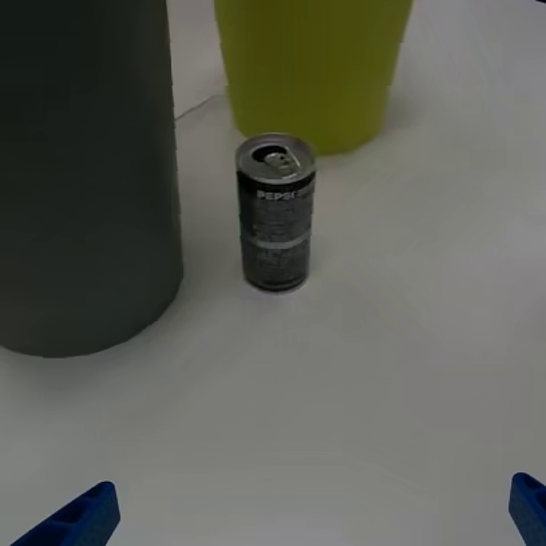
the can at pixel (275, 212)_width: 5 cm
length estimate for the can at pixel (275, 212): 11 cm
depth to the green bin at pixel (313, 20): 40 cm
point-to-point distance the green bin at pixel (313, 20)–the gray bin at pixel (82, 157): 25 cm
